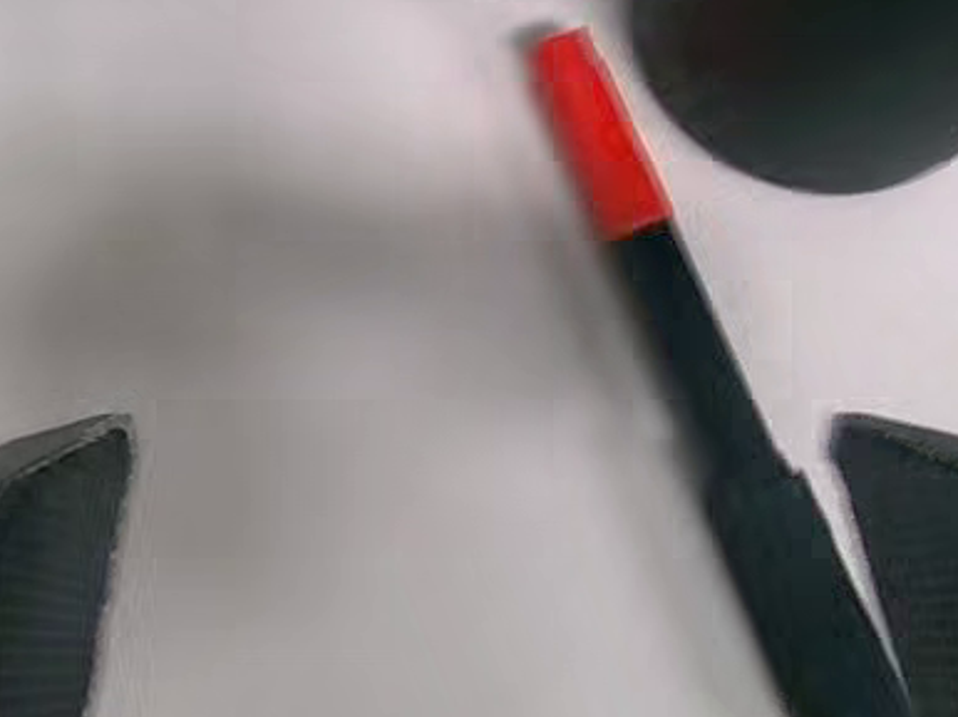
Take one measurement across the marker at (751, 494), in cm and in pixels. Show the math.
Real span ≈ 1.3 cm
Edge pixels: (707, 515), (798, 474)
Apparent span = √((798 − 707)² + (515 − 474)²) = 100 px
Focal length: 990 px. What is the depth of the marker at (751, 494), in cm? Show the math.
Depth = focal length × real span / apparent span = 990 × 1.3 / 100 = 12.9 cm
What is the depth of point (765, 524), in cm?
13.4
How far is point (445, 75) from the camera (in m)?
0.15
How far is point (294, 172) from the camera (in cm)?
14.9
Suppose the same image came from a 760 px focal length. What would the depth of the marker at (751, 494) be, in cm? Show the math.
Depth = focal length × real span / apparent span = 760 × 1.3 / 100 = 9.9 cm
